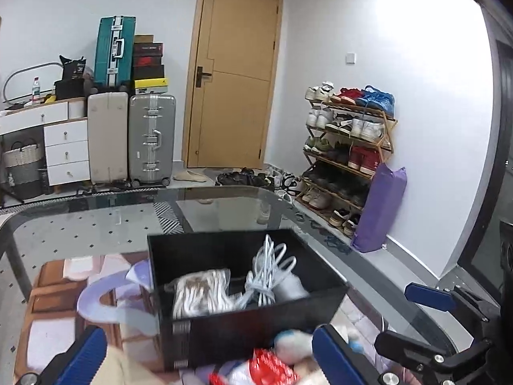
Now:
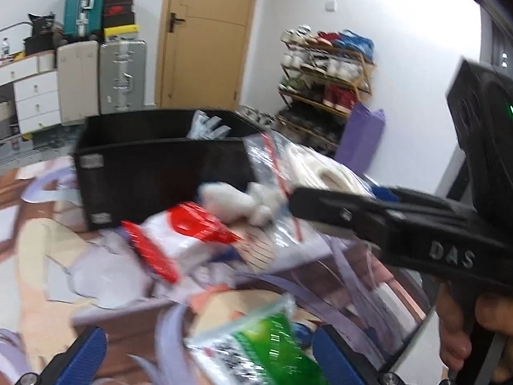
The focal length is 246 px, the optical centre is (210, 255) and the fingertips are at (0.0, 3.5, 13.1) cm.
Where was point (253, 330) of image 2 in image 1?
out of view
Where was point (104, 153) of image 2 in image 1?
[192, 320]
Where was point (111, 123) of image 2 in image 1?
[175, 245]
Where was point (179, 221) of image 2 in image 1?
[260, 377]
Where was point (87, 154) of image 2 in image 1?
[177, 321]
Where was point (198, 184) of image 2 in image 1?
[274, 335]
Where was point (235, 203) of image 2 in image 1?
[305, 349]
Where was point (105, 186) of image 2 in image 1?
[189, 342]
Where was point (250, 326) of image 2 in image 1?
out of view
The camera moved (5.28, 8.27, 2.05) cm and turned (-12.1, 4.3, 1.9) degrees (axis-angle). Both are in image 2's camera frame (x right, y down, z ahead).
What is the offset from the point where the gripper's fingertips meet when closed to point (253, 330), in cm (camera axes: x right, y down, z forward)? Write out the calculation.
Match in image 1: out of view, so can't triangulate
Depth by eye ≈ 14.1 cm
Right of the camera ≈ 2.5 cm
Down from the camera ≈ 4.5 cm
Offset = (right, down, depth) - fingertips = (2.5, 4.5, 14.1) - (0.0, 3.5, 13.1) = (2.5, 1.0, 1.0) cm
Is that point where the fingertips would close? maybe
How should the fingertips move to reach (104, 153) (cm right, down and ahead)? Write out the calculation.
Match in image 1: (192, 320)
Lens distortion: too large to triangulate
Depth by eye ≈ 15.4 cm
Right of the camera ≈ -7.6 cm
Down from the camera ≈ -7.3 cm
Offset = (right, down, depth) - fingertips = (-7.6, -7.3, 15.4) - (0.0, 3.5, 13.1) = (-7.6, -10.8, 2.3) cm
Is that point where the fingertips would close? no
